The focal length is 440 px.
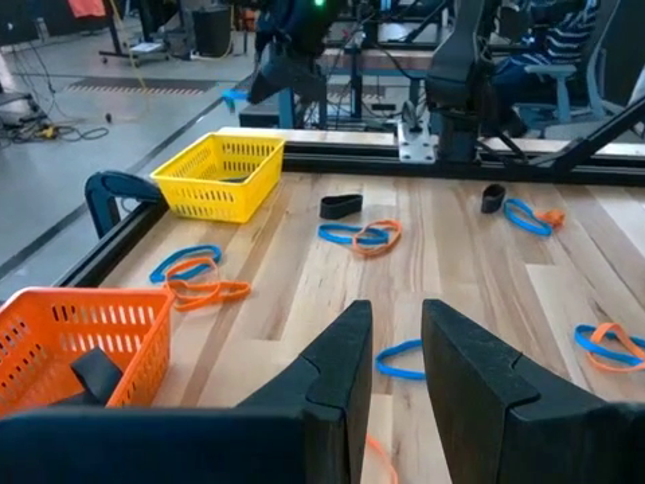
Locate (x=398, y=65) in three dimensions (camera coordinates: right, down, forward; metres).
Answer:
(0.262, -0.608, 1.482)

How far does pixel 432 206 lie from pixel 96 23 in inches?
257.07

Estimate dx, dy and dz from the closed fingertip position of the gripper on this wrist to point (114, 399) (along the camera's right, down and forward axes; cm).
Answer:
(-13.1, 6.5, 13.5)

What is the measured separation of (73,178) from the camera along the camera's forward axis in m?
2.784

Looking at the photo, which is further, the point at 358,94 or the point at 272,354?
the point at 358,94

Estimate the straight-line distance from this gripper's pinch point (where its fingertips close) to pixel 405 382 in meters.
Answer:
0.222

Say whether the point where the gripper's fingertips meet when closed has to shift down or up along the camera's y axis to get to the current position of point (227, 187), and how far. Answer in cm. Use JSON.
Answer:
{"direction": "up", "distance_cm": 7.8}

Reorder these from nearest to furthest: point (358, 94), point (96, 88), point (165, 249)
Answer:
point (165, 249)
point (358, 94)
point (96, 88)

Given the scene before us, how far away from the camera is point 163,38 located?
17.820ft

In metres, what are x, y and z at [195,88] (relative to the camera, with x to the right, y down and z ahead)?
(-1.276, -1.558, 4.538)

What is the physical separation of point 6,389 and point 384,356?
25.7 centimetres

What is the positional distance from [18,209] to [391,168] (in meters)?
2.513

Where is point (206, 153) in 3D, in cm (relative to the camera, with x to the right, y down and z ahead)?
(-15.1, -11.5, 58.6)

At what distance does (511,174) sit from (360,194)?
0.750ft

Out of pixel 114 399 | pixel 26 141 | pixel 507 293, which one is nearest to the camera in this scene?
pixel 114 399

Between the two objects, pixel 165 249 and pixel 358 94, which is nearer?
pixel 165 249

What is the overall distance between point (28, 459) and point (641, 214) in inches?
24.73

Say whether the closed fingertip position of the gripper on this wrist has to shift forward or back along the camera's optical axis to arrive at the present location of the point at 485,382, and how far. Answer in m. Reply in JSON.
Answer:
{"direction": "back", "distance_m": 0.044}

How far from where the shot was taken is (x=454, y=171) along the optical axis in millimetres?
597

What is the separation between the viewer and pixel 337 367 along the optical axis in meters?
0.069

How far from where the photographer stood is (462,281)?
406 mm

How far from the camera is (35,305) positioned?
326 millimetres

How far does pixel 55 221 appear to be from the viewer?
2325 millimetres

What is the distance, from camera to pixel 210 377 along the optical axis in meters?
0.325

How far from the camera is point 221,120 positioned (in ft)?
12.008

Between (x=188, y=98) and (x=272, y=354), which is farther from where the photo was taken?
(x=188, y=98)

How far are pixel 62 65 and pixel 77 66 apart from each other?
0.181 m
